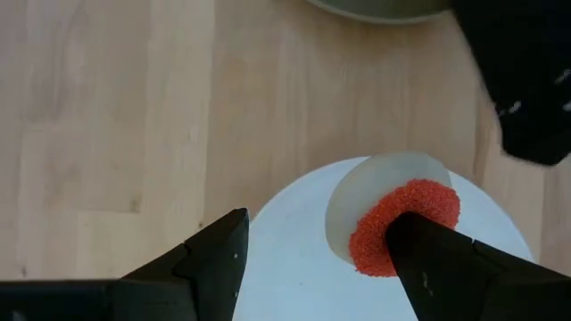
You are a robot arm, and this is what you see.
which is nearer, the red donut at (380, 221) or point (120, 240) red donut at (380, 221)
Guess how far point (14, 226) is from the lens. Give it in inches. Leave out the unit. 8.5
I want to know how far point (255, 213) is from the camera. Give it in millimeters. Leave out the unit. 210
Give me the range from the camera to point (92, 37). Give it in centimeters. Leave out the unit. 21.0
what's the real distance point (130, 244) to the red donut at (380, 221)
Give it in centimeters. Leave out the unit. 19.3
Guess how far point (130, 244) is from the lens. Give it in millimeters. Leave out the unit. 215
